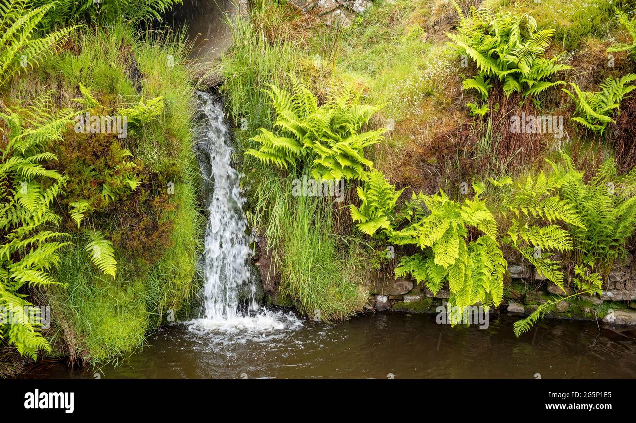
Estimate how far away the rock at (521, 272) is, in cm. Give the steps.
Edge pixels: (507, 271), (531, 270)
True span ≈ 33.4 cm
Span in the image = √((531 − 507)² + (271 − 270)²) = 24 px
Focal length ≈ 420 px
Distance from the camera = focal length × true span ÷ span in the image = 420 × 33.4 ÷ 24 = 584.5 cm
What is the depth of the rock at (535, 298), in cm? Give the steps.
Edge pixels: (525, 299), (545, 299)
True span ≈ 28.7 cm
Span in the image = 545 − 525 = 20 px
Distance from the camera = focal length × true span ÷ span in the image = 420 × 28.7 ÷ 20 = 602.7 cm
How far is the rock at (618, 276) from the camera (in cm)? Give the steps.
Edge pixels: (608, 275), (630, 275)
True span ≈ 29.3 cm
Span in the image = 630 − 608 = 22 px
Distance from the camera = focal length × true span ÷ span in the image = 420 × 29.3 ÷ 22 = 559.4 cm
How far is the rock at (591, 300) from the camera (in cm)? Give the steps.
Edge pixels: (581, 298), (602, 301)
True span ≈ 30.2 cm
Span in the image = √((602 − 581)² + (301 − 298)²) = 21 px
Distance from the camera = focal length × true span ÷ span in the image = 420 × 30.2 ÷ 21 = 604.0 cm
